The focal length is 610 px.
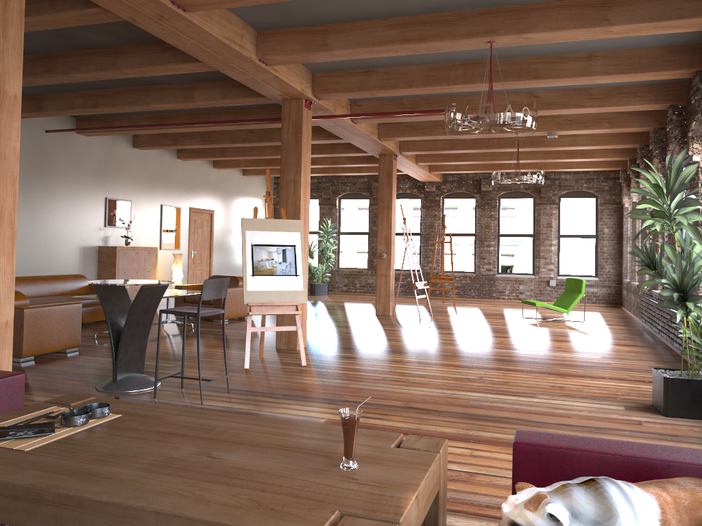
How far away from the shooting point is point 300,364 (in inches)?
256

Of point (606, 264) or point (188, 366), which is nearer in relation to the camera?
point (188, 366)

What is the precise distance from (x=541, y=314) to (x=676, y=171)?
324 inches

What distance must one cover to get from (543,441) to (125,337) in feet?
13.3

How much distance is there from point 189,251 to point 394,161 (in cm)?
518

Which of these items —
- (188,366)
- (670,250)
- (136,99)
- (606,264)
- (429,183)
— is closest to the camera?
(670,250)

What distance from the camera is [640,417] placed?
468 centimetres

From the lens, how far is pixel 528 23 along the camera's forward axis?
520cm

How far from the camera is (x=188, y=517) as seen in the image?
1.56 metres

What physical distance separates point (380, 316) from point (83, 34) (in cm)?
716

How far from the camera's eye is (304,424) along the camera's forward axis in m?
2.39

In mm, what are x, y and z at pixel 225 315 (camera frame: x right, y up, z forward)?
(-2059, -1325, 9993)

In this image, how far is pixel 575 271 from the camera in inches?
599

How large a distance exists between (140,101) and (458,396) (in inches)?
227

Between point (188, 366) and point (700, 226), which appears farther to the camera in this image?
point (700, 226)

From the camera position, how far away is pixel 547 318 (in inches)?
459

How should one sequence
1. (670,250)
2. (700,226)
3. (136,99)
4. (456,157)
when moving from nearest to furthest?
(670,250), (700,226), (136,99), (456,157)

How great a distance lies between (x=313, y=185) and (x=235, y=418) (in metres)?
15.0

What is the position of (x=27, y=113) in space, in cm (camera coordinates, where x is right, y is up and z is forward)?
(-471, 177, 884)

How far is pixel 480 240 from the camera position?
15.8m

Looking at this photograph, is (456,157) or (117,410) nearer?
(117,410)

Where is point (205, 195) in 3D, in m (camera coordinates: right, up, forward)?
(-3.42, 0.93, 14.24)

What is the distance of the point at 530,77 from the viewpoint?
660 centimetres
